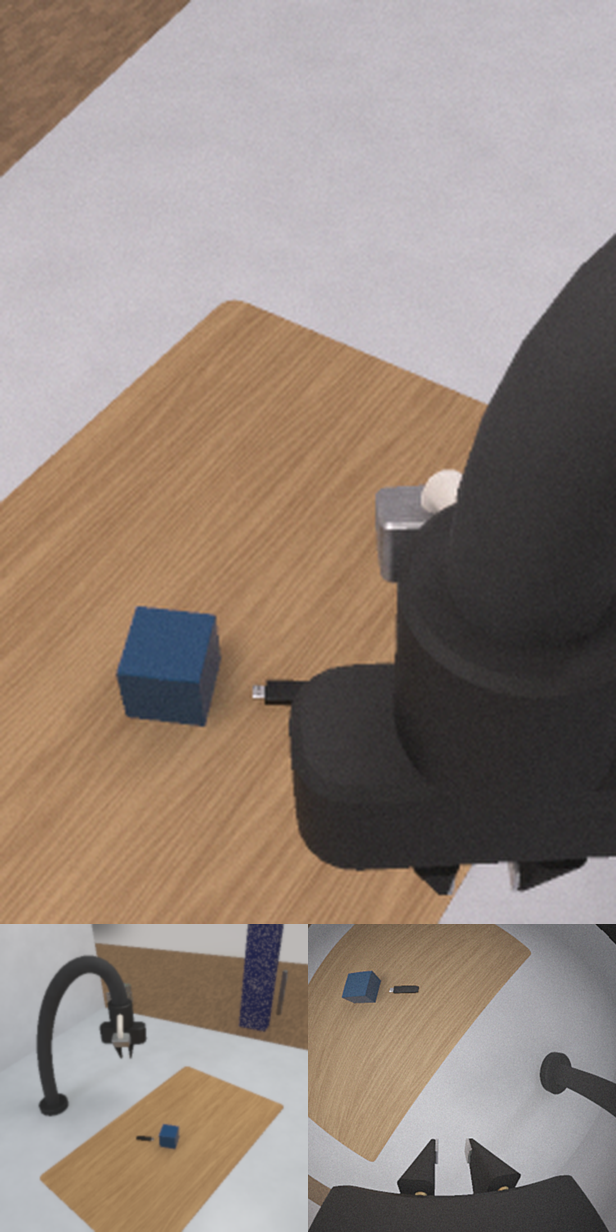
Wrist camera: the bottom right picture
* **camera depth of the plug at pixel (405, 989):** 20.0 cm
* **range to the block at pixel (362, 987):** 15.3 cm
* **distance between point (524, 1025) and the block at pixel (362, 987):** 28.1 cm
* **the plug at pixel (405, 989) to point (359, 1146) dist:** 33.4 cm
* **estimated depth of point (518, 1158):** 32.7 cm
